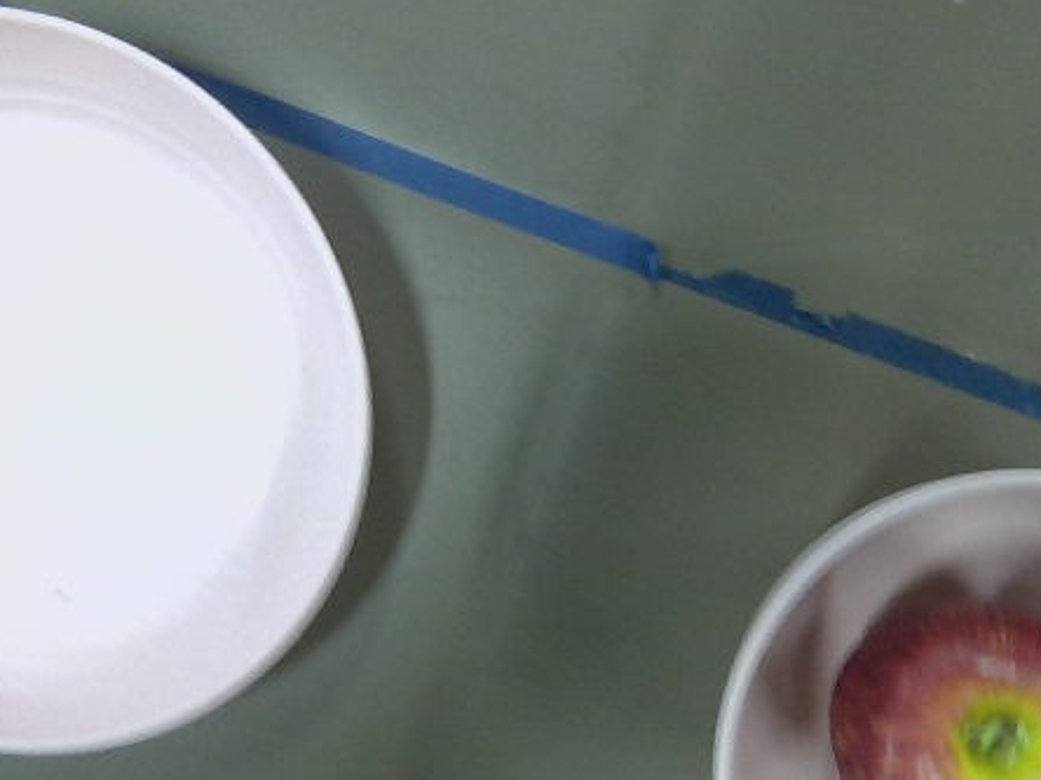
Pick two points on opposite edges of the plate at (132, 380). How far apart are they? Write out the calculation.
Physical span: about 18.6 cm
Opposite edges: (130, 45), (130, 741)
Apparent span = 741 - 45 = 696 px
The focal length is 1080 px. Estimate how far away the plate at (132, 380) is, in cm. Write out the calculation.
Distance from the camera = focal length * physical span / apparent span = 1080 * 18.6 / 696 = 28.9 cm
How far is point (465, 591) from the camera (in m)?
0.329
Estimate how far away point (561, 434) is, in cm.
32.1
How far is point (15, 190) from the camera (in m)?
0.302
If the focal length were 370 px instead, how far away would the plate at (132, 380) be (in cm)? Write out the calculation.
Distance from the camera = focal length * physical span / apparent span = 370 * 18.6 / 696 = 9.9 cm
